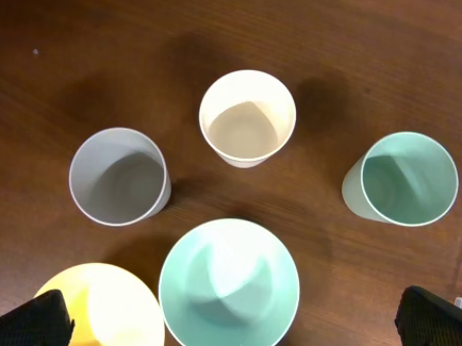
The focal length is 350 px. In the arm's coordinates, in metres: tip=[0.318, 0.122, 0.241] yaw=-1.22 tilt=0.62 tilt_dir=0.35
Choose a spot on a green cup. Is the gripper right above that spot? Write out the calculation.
Green cup: pixel (228, 284)
Where the gripper would land: (234, 261)
Error right in the picture ≈ -0.006 m
Error up in the picture ≈ -0.022 m
Picture right, in the arm's axes = (cos(yaw), sin(yaw)) = (cos(-1.22), sin(-1.22)) = (0.344, -0.939)
Picture up, in the arm's axes = (-sin(yaw), cos(yaw)) = (0.939, 0.344)
Move = error right × picture right + error up × picture up = -0.006 × (0.344, -0.939) + (-0.022) × (0.939, 0.344) = (-0.023, -0.002) m
Target = tip + move = (0.318, 0.122) + (-0.023, -0.002) = (0.295, 0.120) m
Distance to move = √((-0.023)² + (-0.002)²) = 0.023 m
Lined up (within 0.02 m)? 0.023 ≥ 0.02, so no
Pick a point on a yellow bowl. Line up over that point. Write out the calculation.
Yellow bowl: pixel (112, 302)
Where the gripper would land: (234, 261)
Error right in the picture ≈ -0.120 m
Error up in the picture ≈ -0.041 m
Picture right, in the arm's axes = (cos(yaw), sin(yaw)) = (cos(-1.22), sin(-1.22)) = (0.344, -0.939)
Picture up, in the arm's axes = (-sin(yaw), cos(yaw)) = (0.939, 0.344)
Move = error right × picture right + error up × picture up = -0.120 × (0.344, -0.939) + (-0.041) × (0.939, 0.344) = (-0.080, 0.099) m
Target = tip + move = (0.318, 0.122) + (-0.080, 0.099) = (0.238, 0.221) m
Distance to move = √((-0.080)² + 0.099²) = 0.127 m
Lined up before moving (within 0.02 m)? 0.127 ≥ 0.02, so no
